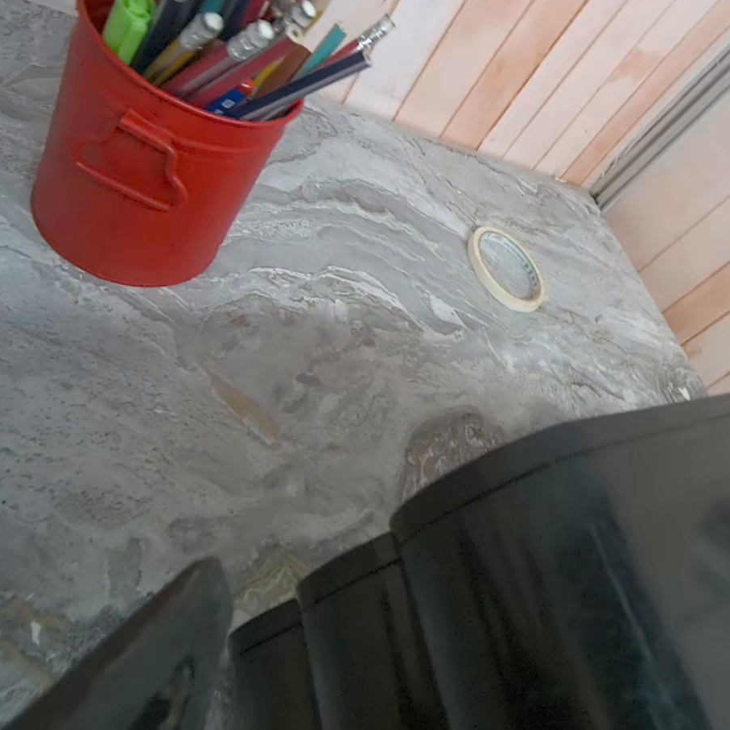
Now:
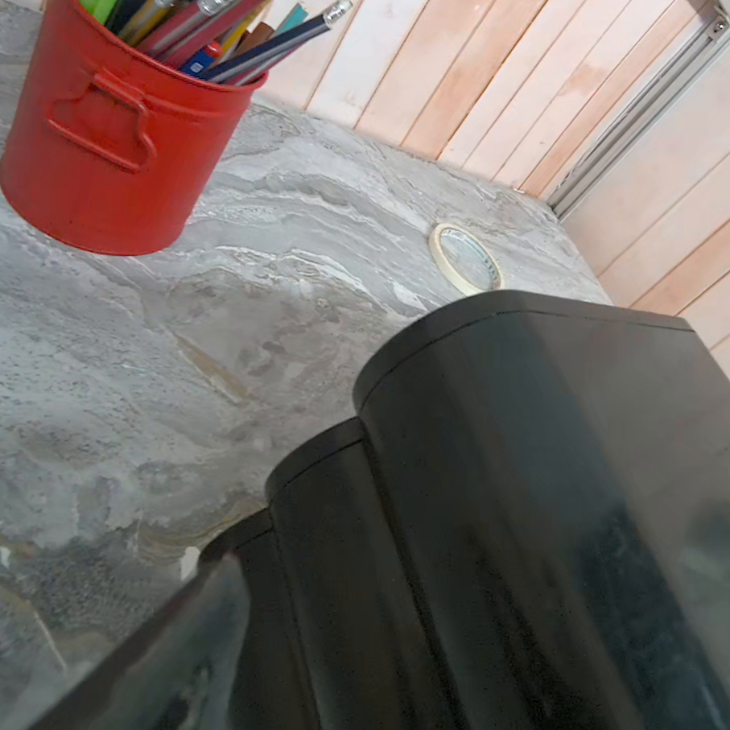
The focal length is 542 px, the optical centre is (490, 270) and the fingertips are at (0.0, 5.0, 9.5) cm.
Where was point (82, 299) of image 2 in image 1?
[114, 338]
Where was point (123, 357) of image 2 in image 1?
[155, 401]
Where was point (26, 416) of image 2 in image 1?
[57, 475]
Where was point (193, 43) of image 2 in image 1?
[223, 84]
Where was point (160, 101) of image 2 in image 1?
[189, 142]
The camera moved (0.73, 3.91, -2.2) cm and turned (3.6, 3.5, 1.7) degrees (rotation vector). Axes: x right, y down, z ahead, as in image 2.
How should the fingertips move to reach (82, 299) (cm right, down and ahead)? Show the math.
In image 1: (114, 338)
Lens distortion: small
With the camera's turn undone = (114, 338) rotated by (-3.6, -3.5, -1.7) degrees = (61, 389)
Disparity in y = 389 - 299 = 90 px
Pixels from centre = 389 - 270 = 119 px
Depth = (focal length * move down - pixels from centre * move ahead) / disparity = (542 * 3.91 - 119 * (-2.2)) / 90 = (2119.22 - (-261.8)) / 90 = 2381.02 / 90 = 26.5 cm
Right of the camera = (x - centre x) * depth / focal length = (82 - 490) * 26.5 / 542 = -19.9 cm
Down from the camera = (y - centre y) * depth / focal length = (299 - 270) * 26.5 / 542 = 1.4 cm
From the fingertips = (right, down, depth) - fingertips = (-19.9, 1.4, 26.5) - (0.0, 5.0, 9.5) = (-19.9, -3.6, 17.0) cm
Between the fingers? no
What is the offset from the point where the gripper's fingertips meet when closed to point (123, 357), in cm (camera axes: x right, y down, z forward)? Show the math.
In image 1: (155, 401)
Lens distortion: small
With the camera's turn undone = (155, 401) rotated by (-3.6, -3.5, -1.7) degrees = (105, 455)
Disparity in y = 455 - 357 = 98 px
Pixels from centre = 455 - 270 = 185 px
Depth = (focal length * move down - pixels from centre * move ahead) / disparity = (542 * 3.91 - 185 * (-2.2)) / 98 = (2119.22 - (-407)) / 98 = 2526.22 / 98 = 25.8 cm
Right of the camera: about -17.5 cm
Down from the camera: about 3.9 cm
From the fingertips = (right, down, depth) - fingertips = (-17.5, 3.9, 25.8) - (0.0, 5.0, 9.5) = (-17.5, -1.1, 16.3) cm
Between the fingers? no
